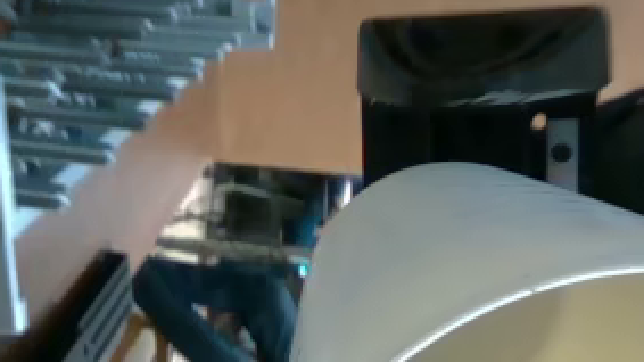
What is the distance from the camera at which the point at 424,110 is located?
7.94 inches

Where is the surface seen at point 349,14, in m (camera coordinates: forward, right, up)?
(0.860, 0.030, 0.192)

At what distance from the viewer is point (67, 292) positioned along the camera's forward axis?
1.853 ft

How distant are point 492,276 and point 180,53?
51.9 centimetres

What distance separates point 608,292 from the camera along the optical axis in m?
0.126

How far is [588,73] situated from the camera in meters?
0.191

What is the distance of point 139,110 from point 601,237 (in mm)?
435

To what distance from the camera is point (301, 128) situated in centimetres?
93.6

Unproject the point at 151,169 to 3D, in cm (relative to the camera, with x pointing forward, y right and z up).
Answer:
(72.3, -17.0, 1.1)

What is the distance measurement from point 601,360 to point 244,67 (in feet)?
2.661

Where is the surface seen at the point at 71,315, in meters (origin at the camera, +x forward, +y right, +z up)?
(0.567, -0.197, -0.105)

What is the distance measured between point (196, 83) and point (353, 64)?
189 millimetres

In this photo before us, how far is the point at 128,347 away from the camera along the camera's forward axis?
68.3 cm

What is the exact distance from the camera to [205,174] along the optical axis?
0.933 m

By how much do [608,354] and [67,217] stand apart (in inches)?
19.07

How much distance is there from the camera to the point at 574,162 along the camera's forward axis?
0.695 ft

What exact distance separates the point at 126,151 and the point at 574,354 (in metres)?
0.562

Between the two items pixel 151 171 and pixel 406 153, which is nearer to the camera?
pixel 406 153

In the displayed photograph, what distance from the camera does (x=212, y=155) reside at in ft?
3.085
